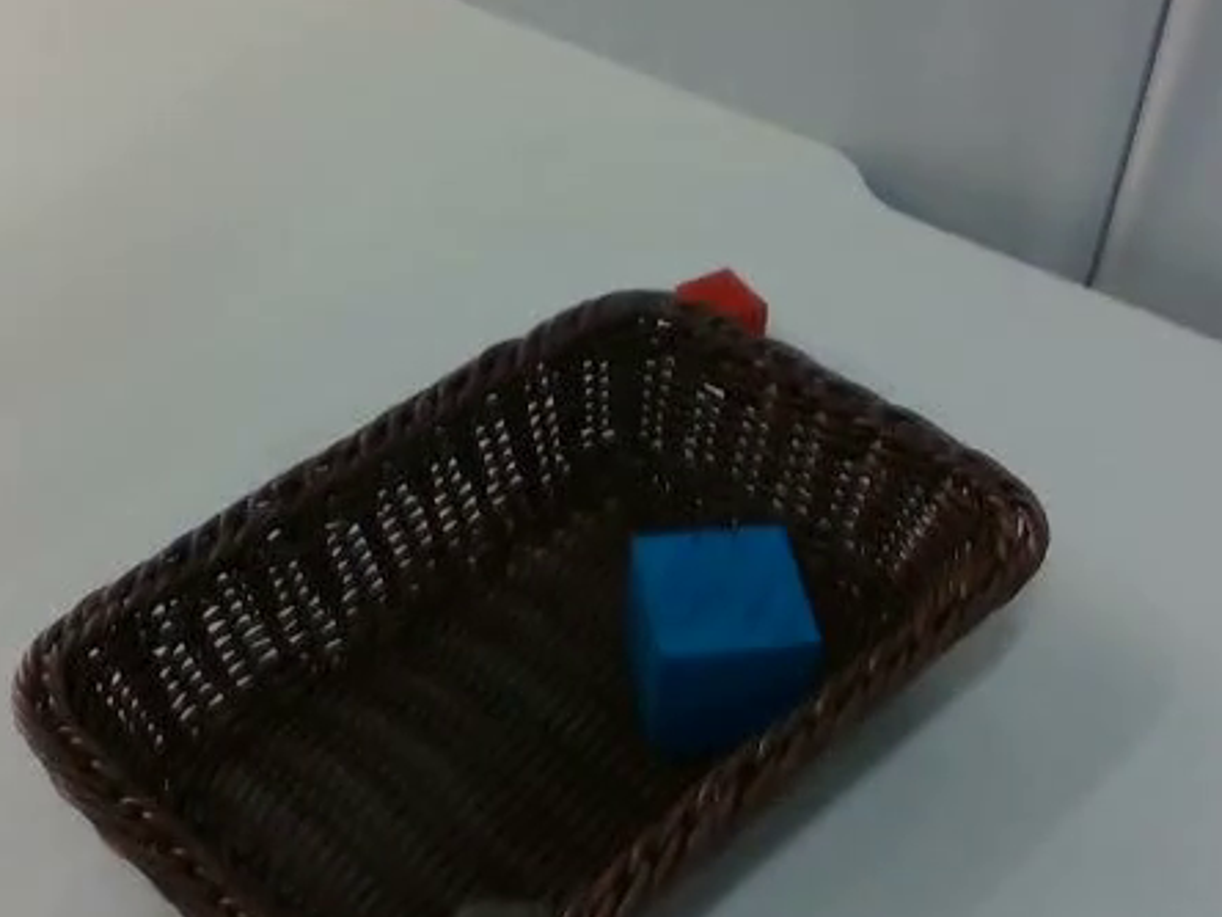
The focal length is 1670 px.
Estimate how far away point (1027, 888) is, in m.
0.512
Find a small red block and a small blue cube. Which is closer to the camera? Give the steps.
Small red block: at (719, 282), depth: about 69.1 cm
Small blue cube: at (727, 640), depth: about 50.0 cm
Depths: 50.0 < 69.1
Closer to the camera: small blue cube
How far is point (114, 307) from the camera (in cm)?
73.7
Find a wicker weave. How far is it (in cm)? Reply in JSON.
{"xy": [342, 714], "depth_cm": 55.3}
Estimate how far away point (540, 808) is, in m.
0.523
